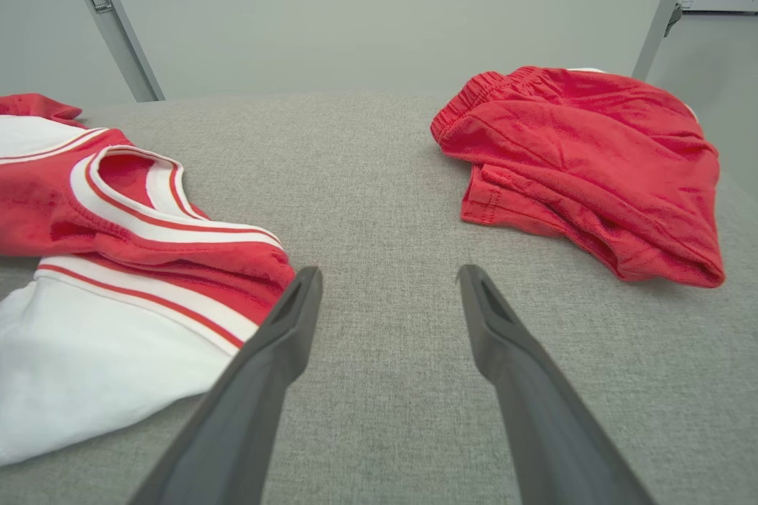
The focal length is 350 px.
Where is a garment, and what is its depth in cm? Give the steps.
Position in the image: (587, 150)
Edges: (442, 109), (713, 211)
Span in pixels = √((713 - 442)² + (211 - 109)²) = 290 px
Physical span ≈ 16.2 cm
Depth = focal length · physical span / span in pixels = 350 · 16.2 / 290 = 19.6 cm
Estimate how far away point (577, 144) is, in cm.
20.2
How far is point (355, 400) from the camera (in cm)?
15.2
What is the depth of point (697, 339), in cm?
15.8
